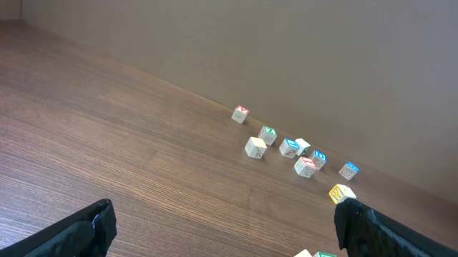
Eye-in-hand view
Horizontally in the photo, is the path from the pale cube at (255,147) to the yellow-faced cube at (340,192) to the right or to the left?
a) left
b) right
b
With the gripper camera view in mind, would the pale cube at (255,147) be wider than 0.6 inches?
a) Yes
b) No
a
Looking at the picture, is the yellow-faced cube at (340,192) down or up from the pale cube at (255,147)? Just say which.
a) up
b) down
b
